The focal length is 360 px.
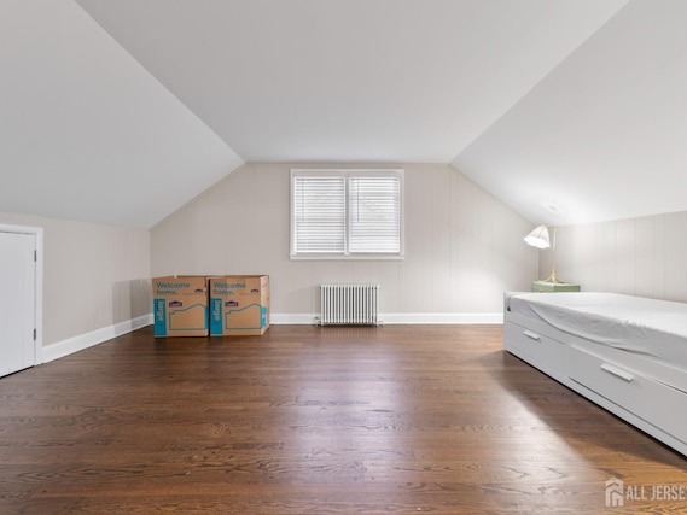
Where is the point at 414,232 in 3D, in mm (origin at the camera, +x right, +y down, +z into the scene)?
(1038, -369, 5202)

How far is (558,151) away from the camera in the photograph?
10.8 feet

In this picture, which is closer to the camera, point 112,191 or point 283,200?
point 112,191

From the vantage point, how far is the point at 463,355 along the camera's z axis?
3593mm

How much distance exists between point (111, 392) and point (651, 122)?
4248 millimetres

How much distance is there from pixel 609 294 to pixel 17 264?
5510 mm

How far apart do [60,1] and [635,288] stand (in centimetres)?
492

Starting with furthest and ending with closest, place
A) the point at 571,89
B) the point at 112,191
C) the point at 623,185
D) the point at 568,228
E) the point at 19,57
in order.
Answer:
the point at 568,228 → the point at 112,191 → the point at 623,185 → the point at 571,89 → the point at 19,57

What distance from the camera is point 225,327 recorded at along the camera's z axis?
453 centimetres

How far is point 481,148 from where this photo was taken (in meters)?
4.24

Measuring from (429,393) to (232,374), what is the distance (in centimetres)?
163

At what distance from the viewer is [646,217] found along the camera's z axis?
3.37m

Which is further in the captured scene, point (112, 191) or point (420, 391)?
point (112, 191)

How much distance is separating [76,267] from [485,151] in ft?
15.5

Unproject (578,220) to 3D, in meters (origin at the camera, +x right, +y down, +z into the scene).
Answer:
(2.81, -0.45, 4.24)

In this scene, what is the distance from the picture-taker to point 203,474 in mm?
1672

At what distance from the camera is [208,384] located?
2.84m

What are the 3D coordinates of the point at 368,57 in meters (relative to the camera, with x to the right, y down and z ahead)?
(0.17, -1.37, 2.45)

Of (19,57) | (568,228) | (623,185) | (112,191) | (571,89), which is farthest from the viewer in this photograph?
(568,228)

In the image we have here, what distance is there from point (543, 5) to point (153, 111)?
294 centimetres

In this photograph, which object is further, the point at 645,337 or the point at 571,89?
the point at 571,89

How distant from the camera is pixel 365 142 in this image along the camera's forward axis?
4279 millimetres

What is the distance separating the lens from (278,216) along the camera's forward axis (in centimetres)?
522
